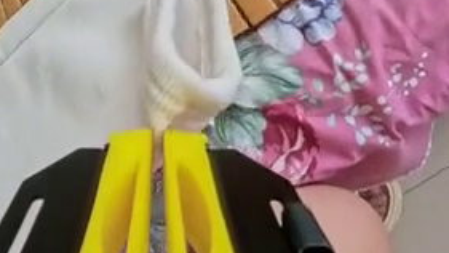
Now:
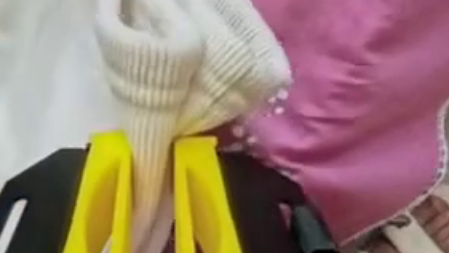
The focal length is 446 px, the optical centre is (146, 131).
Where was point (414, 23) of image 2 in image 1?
out of view
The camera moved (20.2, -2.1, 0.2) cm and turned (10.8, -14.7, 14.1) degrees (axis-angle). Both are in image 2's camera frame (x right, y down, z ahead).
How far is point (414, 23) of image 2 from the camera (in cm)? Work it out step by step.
Match in image 1: out of view, so can't triangulate
Depth by eye ≈ 24.7 cm
